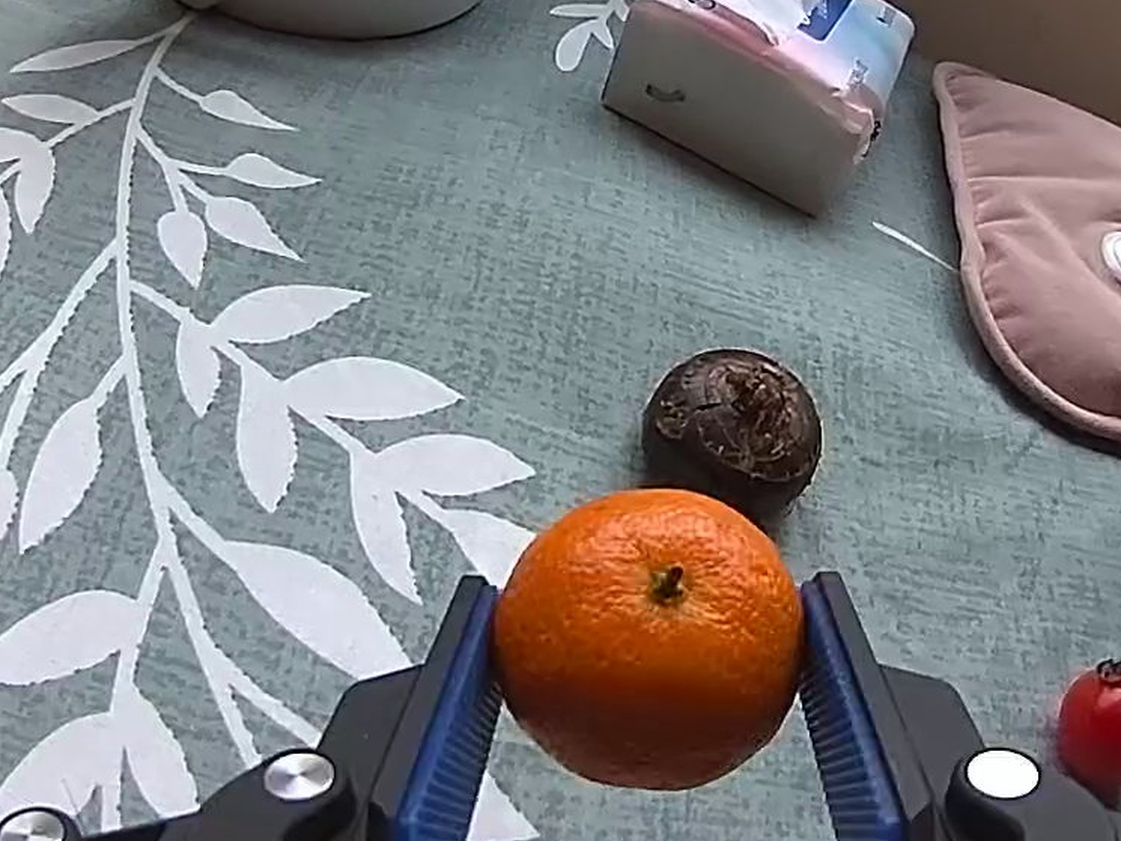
From where the picture was taken, the orange at (646,629) is about 4in away.
The distance from the cherry tomato at (1114,710) to the dark round fruit at (730,425) is 4in.
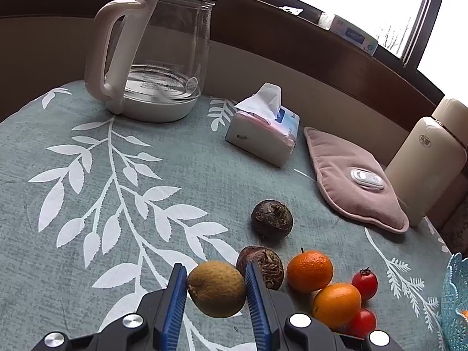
From where the picture was taken, the small red tomato at (365,281) is about 9in away.
The distance from the tissue pack at (262,128) to the small red tomato at (365,281) is 9in.
